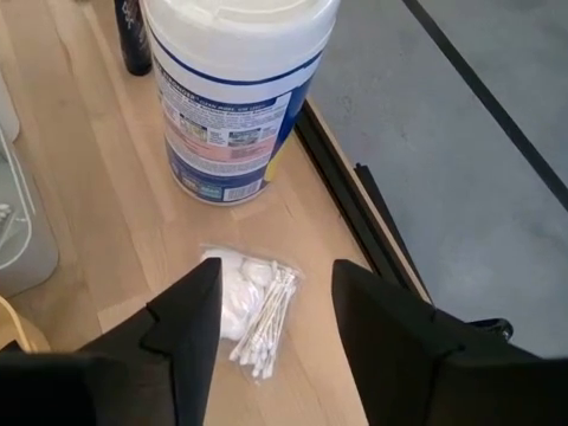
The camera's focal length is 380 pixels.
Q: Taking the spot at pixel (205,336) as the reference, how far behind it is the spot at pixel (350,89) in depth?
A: 147.0 cm
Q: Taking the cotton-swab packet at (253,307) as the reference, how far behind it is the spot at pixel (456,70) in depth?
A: 138.5 cm
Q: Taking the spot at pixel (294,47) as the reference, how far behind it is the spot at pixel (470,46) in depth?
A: 157.3 cm
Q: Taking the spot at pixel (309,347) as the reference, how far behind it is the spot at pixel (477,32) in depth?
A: 147.3 cm
